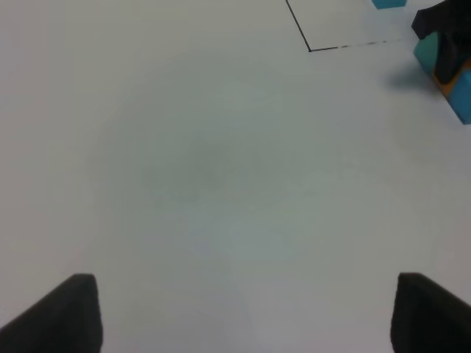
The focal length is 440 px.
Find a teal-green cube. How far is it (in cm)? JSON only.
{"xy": [425, 51], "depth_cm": 52.2}
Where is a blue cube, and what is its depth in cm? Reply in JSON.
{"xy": [460, 102], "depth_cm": 48.7}
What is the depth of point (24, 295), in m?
0.346
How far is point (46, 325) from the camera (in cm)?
8.8
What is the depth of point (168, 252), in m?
0.375
